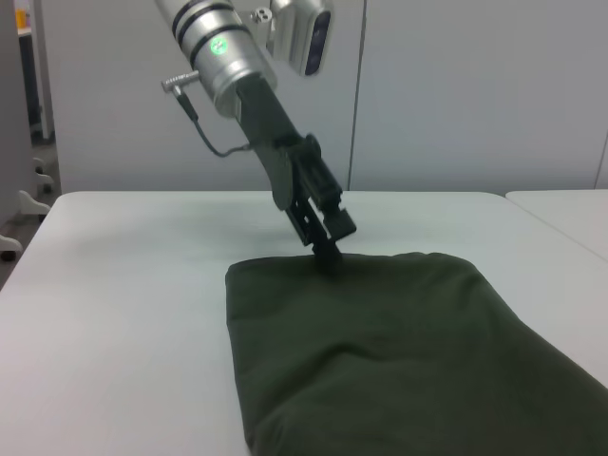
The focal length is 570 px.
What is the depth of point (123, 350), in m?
0.41
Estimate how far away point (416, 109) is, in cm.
82.8
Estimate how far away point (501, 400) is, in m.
0.37
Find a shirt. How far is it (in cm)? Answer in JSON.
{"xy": [399, 352], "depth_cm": 41.2}
